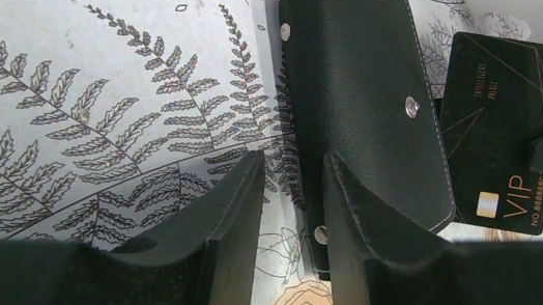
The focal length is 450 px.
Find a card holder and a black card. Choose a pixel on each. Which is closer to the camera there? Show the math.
Card holder: pixel (364, 110), depth ≈ 15.9 cm
Black card: pixel (507, 80), depth ≈ 19.5 cm
Compare the depths: 15.9 < 19.5
Closer to the camera: card holder
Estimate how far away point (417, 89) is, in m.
0.18
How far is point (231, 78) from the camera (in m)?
0.15
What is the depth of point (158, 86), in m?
0.13
